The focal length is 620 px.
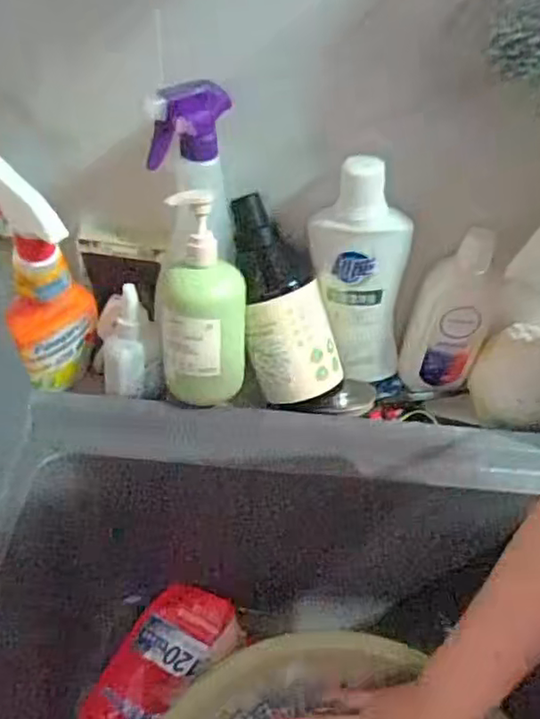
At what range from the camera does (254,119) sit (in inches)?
23.52

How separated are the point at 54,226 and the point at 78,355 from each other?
18.8cm

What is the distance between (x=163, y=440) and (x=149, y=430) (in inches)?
0.69

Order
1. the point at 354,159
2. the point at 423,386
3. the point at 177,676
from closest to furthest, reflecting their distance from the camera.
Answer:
the point at 354,159 < the point at 177,676 < the point at 423,386

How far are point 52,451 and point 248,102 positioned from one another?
1.201ft

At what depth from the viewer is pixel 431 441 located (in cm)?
59.3

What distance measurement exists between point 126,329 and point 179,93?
0.209 meters

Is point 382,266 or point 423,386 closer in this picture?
point 382,266

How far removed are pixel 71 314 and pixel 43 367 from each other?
68 millimetres

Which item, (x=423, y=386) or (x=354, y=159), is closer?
(x=354, y=159)

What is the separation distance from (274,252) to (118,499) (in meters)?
0.283

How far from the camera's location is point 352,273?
597mm

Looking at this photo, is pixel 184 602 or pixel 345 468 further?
pixel 184 602

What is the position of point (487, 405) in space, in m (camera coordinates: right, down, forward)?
(0.230, 0.050, 0.654)

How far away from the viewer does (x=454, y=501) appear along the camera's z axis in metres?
0.587

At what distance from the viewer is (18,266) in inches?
20.10

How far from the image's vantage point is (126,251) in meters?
0.628

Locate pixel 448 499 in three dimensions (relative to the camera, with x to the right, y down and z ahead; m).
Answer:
(0.172, 0.135, 0.586)

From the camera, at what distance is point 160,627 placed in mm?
628

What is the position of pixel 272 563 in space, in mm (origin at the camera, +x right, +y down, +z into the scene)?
(2, 214, 629)

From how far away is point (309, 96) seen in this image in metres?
0.580

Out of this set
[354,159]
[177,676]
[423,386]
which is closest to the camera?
[354,159]

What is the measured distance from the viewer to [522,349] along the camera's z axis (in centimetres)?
63.9
